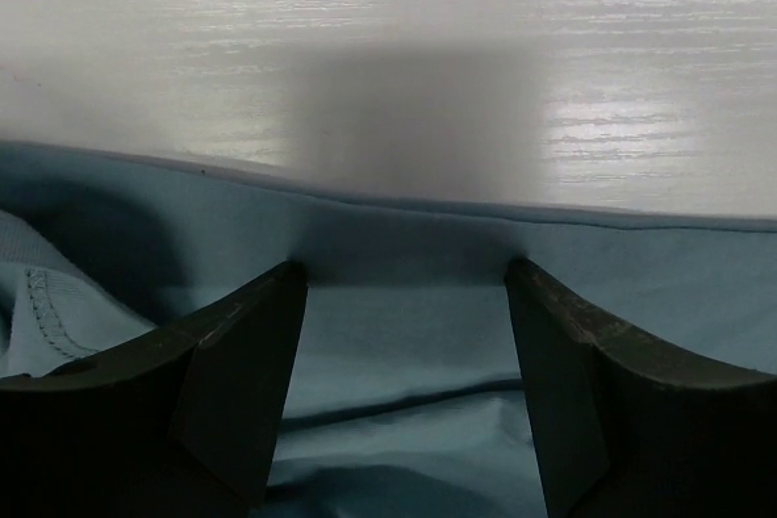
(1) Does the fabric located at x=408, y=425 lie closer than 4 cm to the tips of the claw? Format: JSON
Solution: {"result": false}
